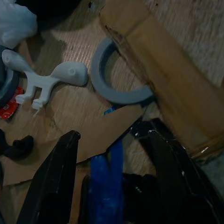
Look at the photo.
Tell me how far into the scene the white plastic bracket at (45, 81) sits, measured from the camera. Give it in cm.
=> 17.8 centimetres
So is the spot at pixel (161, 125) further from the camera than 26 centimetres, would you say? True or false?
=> false
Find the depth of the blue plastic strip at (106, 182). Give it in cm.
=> 12.3 centimetres
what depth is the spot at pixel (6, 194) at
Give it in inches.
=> 6.7 inches
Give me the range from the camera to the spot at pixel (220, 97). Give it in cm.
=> 11.9 centimetres
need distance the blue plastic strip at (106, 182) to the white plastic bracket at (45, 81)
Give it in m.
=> 0.110 metres
